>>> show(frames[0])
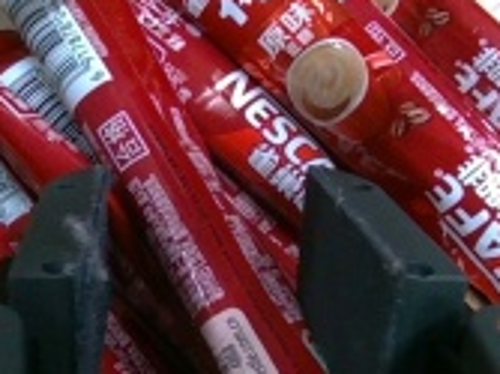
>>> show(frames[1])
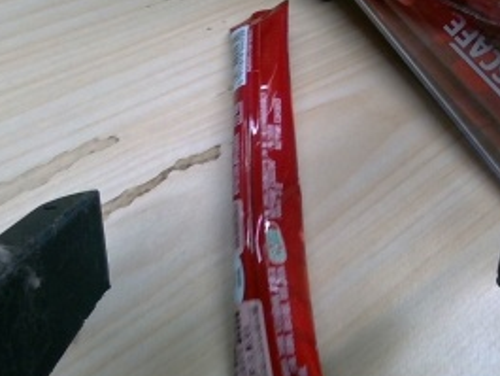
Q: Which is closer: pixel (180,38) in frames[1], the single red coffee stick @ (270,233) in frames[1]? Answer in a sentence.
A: That would be the single red coffee stick @ (270,233) in frames[1].
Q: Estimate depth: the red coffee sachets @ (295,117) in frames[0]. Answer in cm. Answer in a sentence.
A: That's 12.7 centimeters.
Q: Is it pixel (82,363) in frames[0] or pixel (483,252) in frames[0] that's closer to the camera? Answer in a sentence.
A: That would be pixel (82,363) in frames[0].
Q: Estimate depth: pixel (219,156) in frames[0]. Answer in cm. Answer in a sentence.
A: The depth is 12.6 centimeters.
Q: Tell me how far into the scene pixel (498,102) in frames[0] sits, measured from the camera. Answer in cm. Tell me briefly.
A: Roughly 13.9 centimeters from the viewpoint.
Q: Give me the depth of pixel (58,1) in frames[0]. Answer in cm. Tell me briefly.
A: Maybe 12.0 centimeters.
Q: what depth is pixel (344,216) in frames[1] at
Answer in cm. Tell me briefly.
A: Roughly 13.7 centimeters.
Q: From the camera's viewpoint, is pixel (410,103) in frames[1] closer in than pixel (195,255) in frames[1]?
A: No
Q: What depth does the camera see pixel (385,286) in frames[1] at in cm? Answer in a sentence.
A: The depth is 12.6 centimeters.
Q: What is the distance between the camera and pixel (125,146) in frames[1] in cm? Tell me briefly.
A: 14.8 centimeters.
